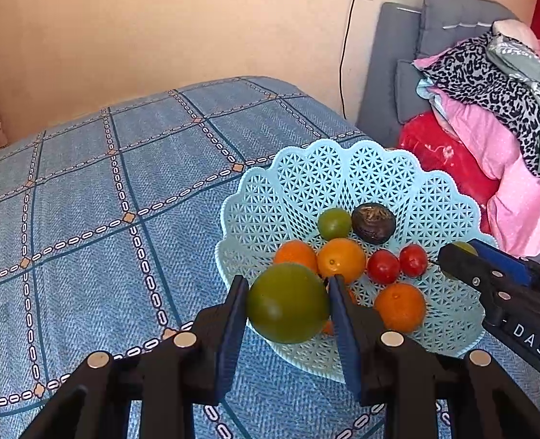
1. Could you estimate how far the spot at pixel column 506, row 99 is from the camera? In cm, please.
around 84cm
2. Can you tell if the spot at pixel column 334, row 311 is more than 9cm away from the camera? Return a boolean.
true
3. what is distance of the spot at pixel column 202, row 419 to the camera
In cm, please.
around 16cm
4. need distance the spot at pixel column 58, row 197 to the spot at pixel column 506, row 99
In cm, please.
around 140cm
